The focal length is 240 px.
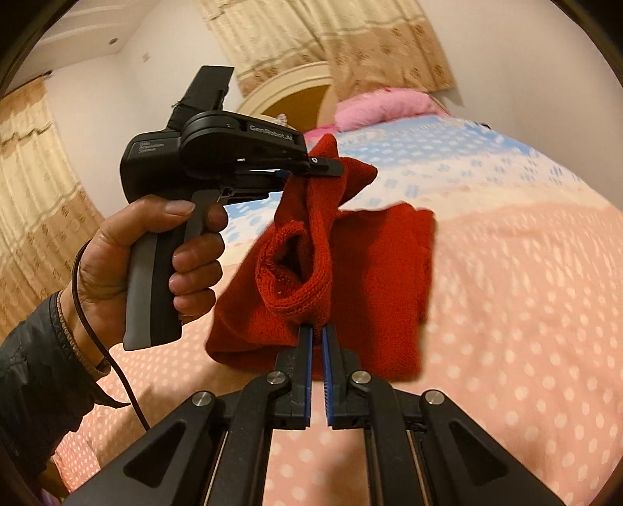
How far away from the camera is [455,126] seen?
0.58m

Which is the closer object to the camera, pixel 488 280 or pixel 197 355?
pixel 488 280

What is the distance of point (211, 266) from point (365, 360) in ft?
0.38

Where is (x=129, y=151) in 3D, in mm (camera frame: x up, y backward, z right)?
(61, -85, -95)

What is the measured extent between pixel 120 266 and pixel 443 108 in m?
1.89

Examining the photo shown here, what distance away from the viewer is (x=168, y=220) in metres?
0.11

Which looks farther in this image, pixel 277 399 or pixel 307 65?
pixel 307 65

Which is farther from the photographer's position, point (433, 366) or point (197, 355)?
point (197, 355)

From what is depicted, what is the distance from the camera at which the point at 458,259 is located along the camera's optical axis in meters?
0.20

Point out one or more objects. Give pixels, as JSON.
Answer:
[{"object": "red knitted garment", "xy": [335, 273]}]

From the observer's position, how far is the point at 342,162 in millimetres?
193

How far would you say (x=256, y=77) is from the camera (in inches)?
52.53

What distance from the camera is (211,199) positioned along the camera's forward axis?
0.442ft

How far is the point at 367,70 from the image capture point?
115.1 cm

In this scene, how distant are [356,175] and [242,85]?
1.86 meters

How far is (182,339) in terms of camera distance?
10.35 inches

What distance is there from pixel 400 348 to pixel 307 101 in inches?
69.95

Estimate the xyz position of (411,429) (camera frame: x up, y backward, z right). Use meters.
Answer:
(-0.053, -0.062, 0.033)
